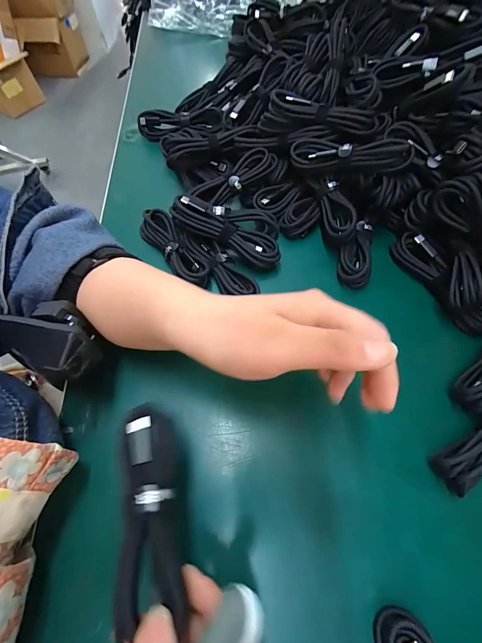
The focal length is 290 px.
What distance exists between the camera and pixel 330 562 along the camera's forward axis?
235 mm

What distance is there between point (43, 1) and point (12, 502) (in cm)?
277.4

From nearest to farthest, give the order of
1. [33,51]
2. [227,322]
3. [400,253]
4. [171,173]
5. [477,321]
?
[227,322]
[477,321]
[400,253]
[171,173]
[33,51]

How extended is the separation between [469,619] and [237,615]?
0.18 m

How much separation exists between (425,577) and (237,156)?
1.355 ft

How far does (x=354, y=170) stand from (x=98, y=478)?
350 mm

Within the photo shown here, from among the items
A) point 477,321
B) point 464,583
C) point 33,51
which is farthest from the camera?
point 33,51

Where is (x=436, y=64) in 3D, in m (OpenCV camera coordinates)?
(0.195, -0.256, 0.289)

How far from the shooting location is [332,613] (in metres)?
0.21

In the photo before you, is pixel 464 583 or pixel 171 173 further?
pixel 171 173

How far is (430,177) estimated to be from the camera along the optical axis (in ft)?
0.91

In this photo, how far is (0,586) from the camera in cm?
14.7

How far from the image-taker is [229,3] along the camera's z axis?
1.905ft

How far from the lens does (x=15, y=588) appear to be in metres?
0.15

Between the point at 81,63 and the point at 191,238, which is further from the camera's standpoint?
the point at 81,63

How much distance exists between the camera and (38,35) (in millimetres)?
1781

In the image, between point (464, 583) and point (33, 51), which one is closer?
point (464, 583)

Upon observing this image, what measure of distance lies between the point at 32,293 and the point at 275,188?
0.831ft

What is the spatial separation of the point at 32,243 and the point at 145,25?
23.84 inches

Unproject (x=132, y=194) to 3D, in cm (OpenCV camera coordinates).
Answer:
(-13.4, -15.6, 35.9)

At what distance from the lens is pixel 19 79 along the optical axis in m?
1.73

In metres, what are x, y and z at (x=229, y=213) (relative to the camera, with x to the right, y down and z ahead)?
(-0.012, -0.112, 0.303)

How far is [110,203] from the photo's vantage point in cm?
34.8
